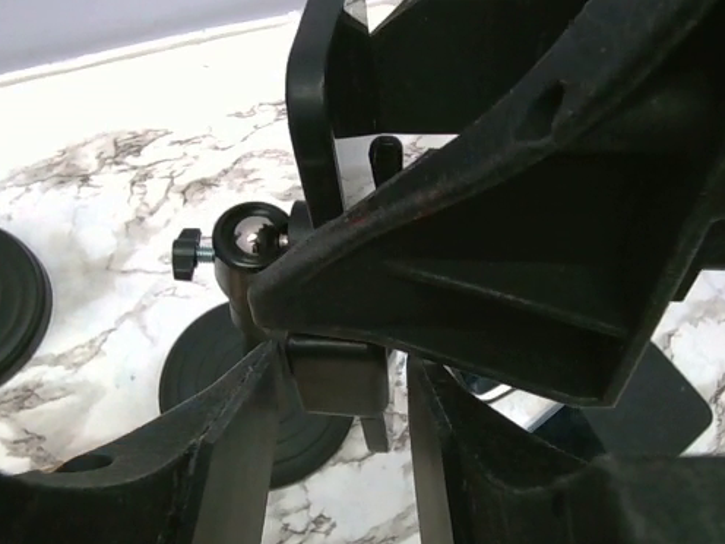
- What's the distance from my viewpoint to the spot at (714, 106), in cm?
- Roughly 7.1 centimetres
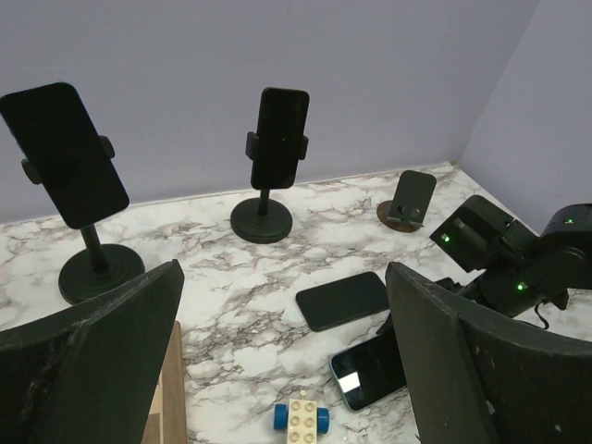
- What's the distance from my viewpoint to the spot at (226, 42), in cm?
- Roughly 54.4 centimetres
